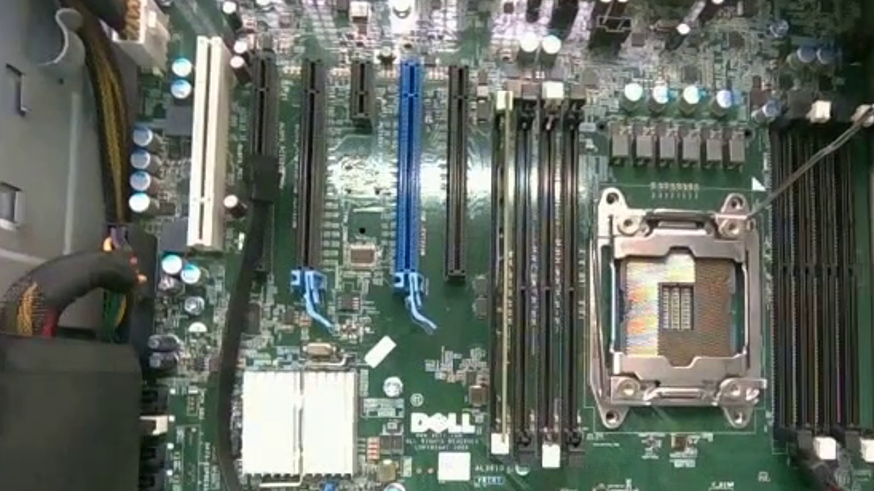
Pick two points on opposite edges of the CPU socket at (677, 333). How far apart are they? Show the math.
Real size ≈ 8.4 cm
Edges: (677, 211), (677, 405)
Size in the image = 405 − 211 = 194 px
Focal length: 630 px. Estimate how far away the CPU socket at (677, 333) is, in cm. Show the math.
Distance = focal length × real size ÷ size in the image = 630 × 8.4 ÷ 194 = 27.3 cm
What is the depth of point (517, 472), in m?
0.263
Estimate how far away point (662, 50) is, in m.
0.281
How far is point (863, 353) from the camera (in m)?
0.279
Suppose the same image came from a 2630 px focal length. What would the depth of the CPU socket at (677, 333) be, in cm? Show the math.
Distance = focal length × real size ÷ size in the image = 2630 × 8.4 ÷ 194 = 113.9 cm
